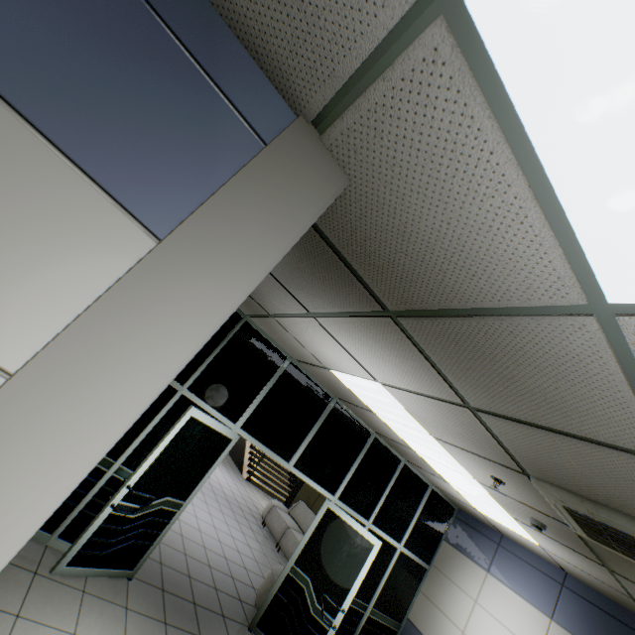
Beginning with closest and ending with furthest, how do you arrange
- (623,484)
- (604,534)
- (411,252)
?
(411,252) → (623,484) → (604,534)

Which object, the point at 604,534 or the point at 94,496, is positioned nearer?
the point at 604,534

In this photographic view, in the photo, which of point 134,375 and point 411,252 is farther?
point 411,252

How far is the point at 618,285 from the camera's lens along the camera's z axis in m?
0.93

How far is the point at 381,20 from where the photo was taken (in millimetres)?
776

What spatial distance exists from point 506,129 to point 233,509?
9.94m

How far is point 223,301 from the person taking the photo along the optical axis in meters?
1.02

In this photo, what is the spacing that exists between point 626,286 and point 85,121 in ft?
5.21

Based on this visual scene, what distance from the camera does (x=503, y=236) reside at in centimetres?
104

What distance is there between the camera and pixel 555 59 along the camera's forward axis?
647 millimetres

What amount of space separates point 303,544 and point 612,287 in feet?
17.8

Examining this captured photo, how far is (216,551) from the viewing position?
19.2ft

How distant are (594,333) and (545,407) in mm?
730

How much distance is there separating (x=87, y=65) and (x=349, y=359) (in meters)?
2.69

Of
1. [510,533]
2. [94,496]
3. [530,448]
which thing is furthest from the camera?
[510,533]

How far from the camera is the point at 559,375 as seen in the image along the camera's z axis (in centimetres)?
141

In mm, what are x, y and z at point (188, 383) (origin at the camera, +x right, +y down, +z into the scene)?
(-1668, 850, 4090)

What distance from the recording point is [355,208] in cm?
136

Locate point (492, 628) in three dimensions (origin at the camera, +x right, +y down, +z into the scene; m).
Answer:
(2.80, 4.97, 5.07)

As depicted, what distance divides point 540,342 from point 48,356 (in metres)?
1.69

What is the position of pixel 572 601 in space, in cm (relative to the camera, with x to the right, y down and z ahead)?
(378, 421, 470)

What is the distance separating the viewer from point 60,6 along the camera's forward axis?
0.84 m
